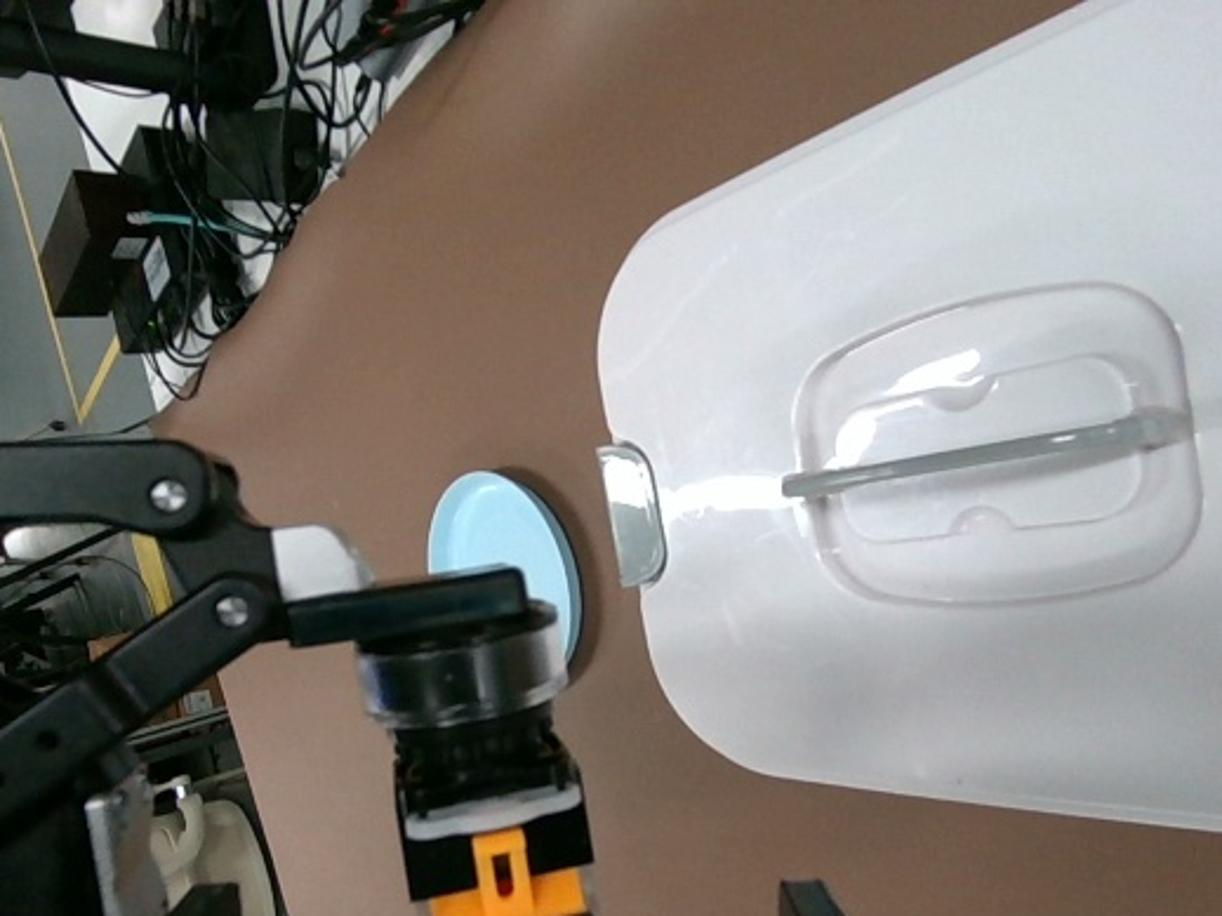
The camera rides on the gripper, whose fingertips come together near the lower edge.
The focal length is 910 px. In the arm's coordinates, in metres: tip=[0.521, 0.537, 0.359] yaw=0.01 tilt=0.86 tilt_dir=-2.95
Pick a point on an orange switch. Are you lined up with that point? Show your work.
Orange switch: at (505, 900)
Spot straight below the gripper: (510, 900)
Error right in the image: about 0.023 m
Error up in the image: about 0.021 m
Image right, in the arm's axes = (cos(yaw), sin(yaw)) = (cos(0.01), sin(0.01)) = (1.000, 0.010)
Image up, in the arm's axes = (-sin(yaw), cos(yaw)) = (-0.010, 1.000)
Move = error right * image right + error up * image up = 0.023 * (1.000, 0.010) + 0.021 * (-0.010, 1.000) = (0.023, 0.021) m
Goal = tip + move = (0.521, 0.537) + (0.023, 0.021) = (0.544, 0.558) m
Distance to move = sqrt(0.023^2 + 0.021^2) = 0.031 m
Lined up (within 0.02 m)? 0.031 >= 0.02, so no
